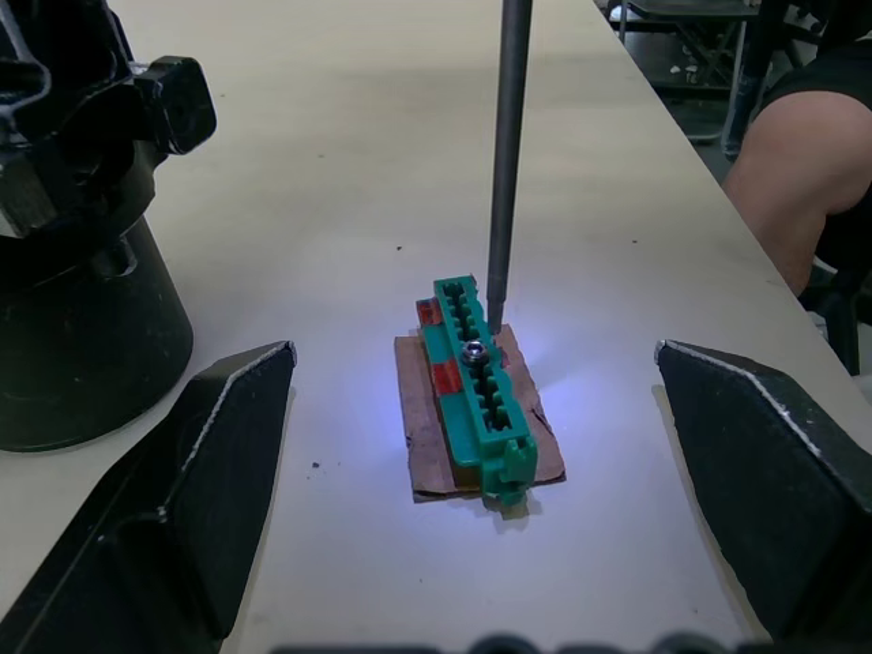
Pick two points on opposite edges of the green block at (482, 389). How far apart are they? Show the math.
Real span ≈ 1.3 cm
Edges: (441, 405), (508, 380)
Apparent span = √((508 − 441)² + (405 − 380)²) = 72 px
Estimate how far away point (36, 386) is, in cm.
9.1
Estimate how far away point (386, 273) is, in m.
0.142
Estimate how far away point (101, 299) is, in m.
0.092
